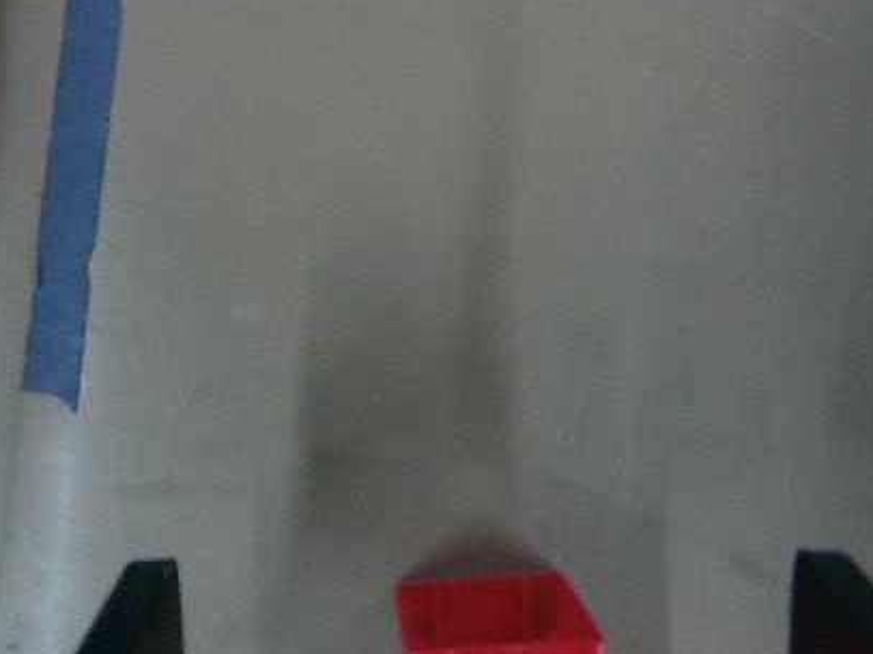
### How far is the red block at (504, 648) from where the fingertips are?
approx. 1.2cm

